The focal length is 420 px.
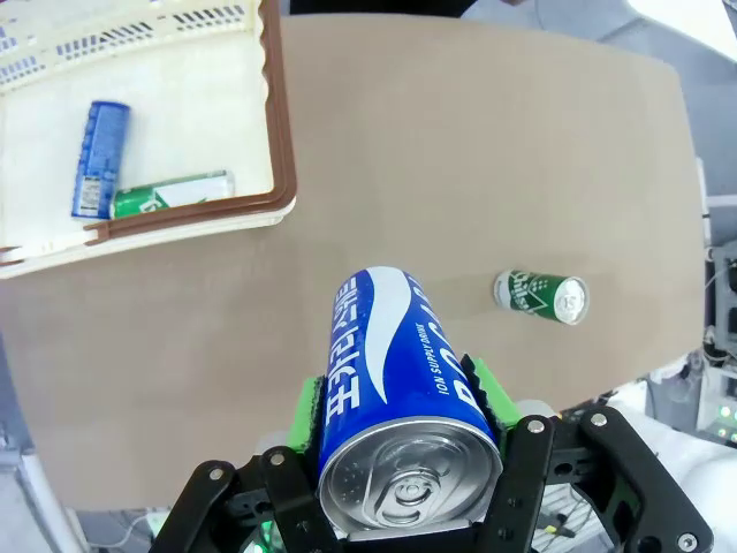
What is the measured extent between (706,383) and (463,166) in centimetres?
265.3

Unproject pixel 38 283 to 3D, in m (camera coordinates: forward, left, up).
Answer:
(0.399, 0.405, -0.001)

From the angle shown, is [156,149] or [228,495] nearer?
[228,495]

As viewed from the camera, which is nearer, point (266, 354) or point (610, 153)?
point (266, 354)

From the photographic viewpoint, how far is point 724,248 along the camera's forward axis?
5.892ft

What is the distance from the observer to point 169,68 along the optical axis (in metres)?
0.41

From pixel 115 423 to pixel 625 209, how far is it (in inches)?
31.99

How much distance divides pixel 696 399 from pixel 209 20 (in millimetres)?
3010

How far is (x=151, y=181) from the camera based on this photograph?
424 millimetres

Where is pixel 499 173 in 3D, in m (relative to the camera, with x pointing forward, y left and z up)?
(0.529, -0.175, 0.147)

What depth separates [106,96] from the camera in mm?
398

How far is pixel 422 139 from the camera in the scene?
0.50 m

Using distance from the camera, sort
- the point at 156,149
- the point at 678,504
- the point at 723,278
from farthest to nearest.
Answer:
the point at 723,278
the point at 156,149
the point at 678,504

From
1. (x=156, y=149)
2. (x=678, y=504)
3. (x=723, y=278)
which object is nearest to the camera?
(x=678, y=504)

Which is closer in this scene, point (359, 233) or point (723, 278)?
point (359, 233)

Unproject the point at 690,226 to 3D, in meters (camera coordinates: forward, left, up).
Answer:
(0.641, -0.629, 0.112)

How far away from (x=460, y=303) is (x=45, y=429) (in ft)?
1.92

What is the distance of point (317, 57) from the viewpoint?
1.502 feet

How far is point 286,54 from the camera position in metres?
0.45

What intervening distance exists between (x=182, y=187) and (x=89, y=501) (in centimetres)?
45.0

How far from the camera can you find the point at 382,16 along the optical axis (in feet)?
1.55

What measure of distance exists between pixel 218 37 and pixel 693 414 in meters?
3.04

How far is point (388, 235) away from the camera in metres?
0.50
